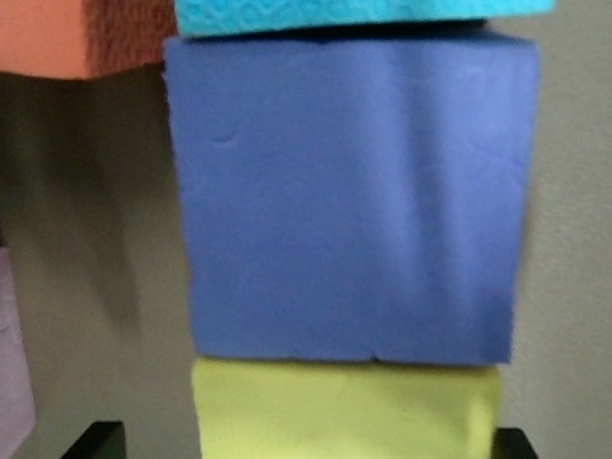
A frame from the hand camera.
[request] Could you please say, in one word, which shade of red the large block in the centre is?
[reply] Blue
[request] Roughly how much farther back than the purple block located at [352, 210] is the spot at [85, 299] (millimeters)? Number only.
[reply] 81
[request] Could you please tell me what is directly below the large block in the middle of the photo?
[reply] A yellow-green block
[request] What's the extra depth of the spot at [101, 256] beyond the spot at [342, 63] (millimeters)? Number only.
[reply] 84
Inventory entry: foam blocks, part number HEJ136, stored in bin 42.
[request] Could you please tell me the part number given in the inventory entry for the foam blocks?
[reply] The part number for the foam blocks is HEJ136.
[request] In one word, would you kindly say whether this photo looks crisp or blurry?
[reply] Blurry
